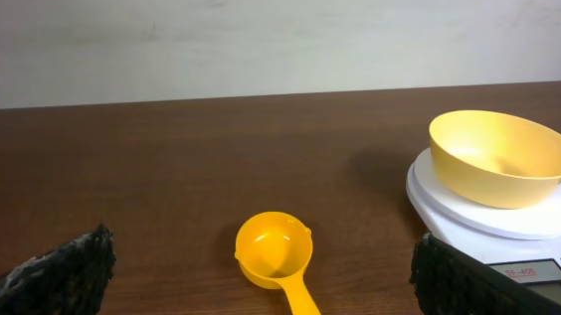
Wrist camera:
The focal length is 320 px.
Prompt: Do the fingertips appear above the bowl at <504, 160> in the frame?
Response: no

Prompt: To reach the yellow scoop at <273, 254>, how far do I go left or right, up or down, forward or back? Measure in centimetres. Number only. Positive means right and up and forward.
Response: [0.5, -15.5, 14.7]

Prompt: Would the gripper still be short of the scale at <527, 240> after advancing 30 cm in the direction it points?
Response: no

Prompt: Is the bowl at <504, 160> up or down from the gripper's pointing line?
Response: down

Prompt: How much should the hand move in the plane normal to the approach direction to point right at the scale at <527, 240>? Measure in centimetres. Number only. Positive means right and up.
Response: [22.4, -12.9]

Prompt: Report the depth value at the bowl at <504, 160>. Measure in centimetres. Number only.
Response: 34.4

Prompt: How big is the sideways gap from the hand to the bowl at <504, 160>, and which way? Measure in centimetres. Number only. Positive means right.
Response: 25.5

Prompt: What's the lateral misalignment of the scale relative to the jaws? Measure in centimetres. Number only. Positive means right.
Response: 22.4

